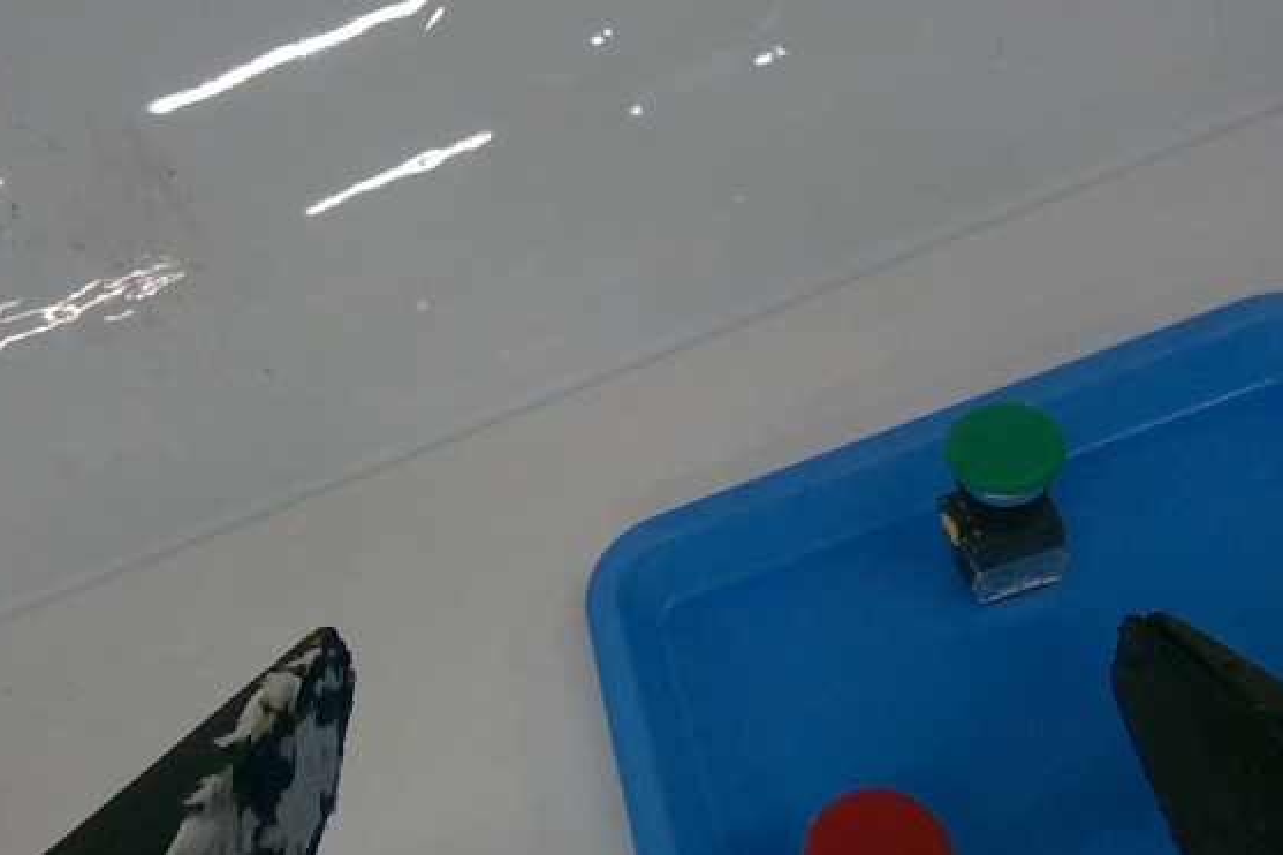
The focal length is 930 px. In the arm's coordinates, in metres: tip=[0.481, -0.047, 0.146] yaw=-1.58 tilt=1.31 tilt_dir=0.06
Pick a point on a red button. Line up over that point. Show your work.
Red button: at (876, 851)
Spot straight below the gripper: below the image
Error right in the image ~ 0.006 m
Error up in the image ~ 0.034 m
Image right, in the arm's axes = (cos(yaw), sin(yaw)) = (cos(-1.58), sin(-1.58)) = (-0.009, -1.000)
Image up, in the arm's axes = (-sin(yaw), cos(yaw)) = (1.000, -0.009)
Move = error right * image right + error up * image up = 0.006 * (-0.009, -1.000) + 0.034 * (1.000, -0.009) = (0.034, -0.006) m
Goal = tip + move = (0.481, -0.047) + (0.034, -0.006) = (0.515, -0.053) m
Distance to move = sqrt(0.034**2 + (-0.006)**2) = 0.035 m
Lined up already (within 0.02 m)? 0.035 >= 0.02, so no
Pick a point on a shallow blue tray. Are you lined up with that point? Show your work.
Shallow blue tray: at (793, 644)
Spot straight below the gripper: below the image
Error right in the image ~ -0.015 m
Error up in the image ~ 0.140 m
Image right, in the arm's axes = (cos(yaw), sin(yaw)) = (cos(-1.58), sin(-1.58)) = (-0.009, -1.000)
Image up, in the arm's axes = (-sin(yaw), cos(yaw)) = (1.000, -0.009)
Move = error right * image right + error up * image up = -0.015 * (-0.009, -1.000) + 0.140 * (1.000, -0.009) = (0.140, 0.014) m
Goal = tip + move = (0.481, -0.047) + (0.140, 0.014) = (0.621, -0.033) m
Distance to move = sqrt(0.140**2 + 0.014**2) = 0.141 m
Lined up (within 0.02 m)? 0.141 >= 0.02, so no
